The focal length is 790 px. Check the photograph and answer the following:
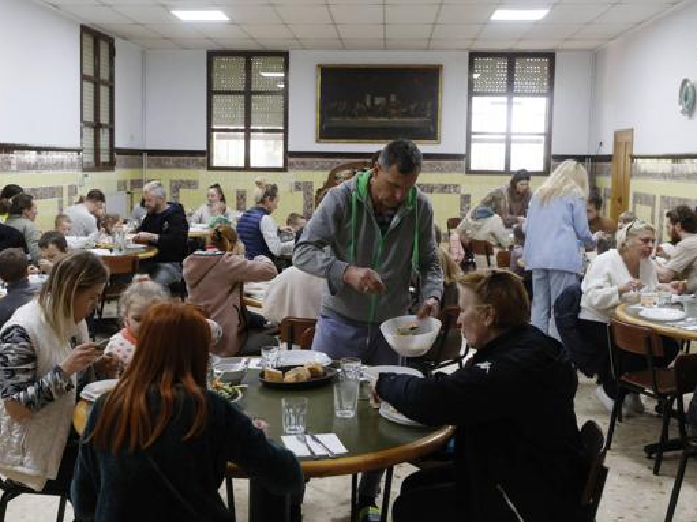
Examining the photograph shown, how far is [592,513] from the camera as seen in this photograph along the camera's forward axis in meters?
2.43

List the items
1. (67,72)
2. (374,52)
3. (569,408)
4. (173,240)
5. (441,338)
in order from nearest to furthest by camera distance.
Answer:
(569,408) → (441,338) → (173,240) → (67,72) → (374,52)

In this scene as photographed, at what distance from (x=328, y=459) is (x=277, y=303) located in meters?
2.68

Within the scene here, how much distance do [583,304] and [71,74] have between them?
8.03 m

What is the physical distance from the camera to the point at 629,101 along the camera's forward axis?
447 inches

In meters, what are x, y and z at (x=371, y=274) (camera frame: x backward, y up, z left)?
(-3.15, -0.05, -0.09)

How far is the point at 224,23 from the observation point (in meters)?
11.0

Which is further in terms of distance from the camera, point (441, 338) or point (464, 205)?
point (464, 205)

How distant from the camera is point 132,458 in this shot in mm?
1858

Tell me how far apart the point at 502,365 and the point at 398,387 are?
0.34m

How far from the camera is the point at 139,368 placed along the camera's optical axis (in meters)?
1.92

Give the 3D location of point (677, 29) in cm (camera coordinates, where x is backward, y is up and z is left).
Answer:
(-947, 274, -388)

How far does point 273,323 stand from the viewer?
18.0 feet

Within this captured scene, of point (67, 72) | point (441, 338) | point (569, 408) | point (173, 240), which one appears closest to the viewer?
point (569, 408)

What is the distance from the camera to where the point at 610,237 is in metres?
7.51

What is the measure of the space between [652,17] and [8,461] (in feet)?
32.1

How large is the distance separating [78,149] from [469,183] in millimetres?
6412

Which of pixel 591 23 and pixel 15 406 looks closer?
pixel 15 406

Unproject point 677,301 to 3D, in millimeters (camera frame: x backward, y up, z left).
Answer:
(-5216, -267, -2139)

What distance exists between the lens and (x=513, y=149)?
533 inches

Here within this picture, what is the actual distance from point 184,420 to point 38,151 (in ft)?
28.0

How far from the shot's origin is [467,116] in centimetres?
1345

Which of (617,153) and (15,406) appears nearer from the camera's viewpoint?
(15,406)
